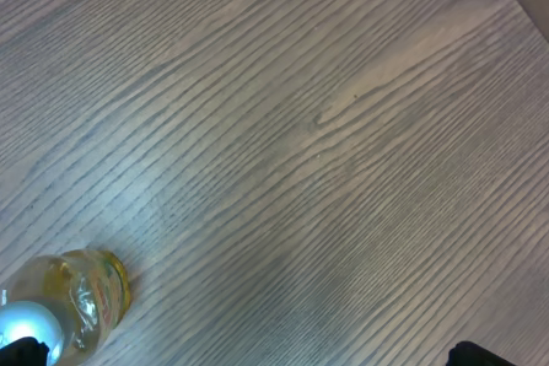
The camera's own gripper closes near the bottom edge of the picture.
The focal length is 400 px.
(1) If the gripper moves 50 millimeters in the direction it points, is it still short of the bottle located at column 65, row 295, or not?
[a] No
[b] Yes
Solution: [b]
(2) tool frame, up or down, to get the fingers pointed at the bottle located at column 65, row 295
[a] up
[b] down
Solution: [b]
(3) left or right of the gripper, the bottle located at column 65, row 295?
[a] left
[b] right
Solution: [a]
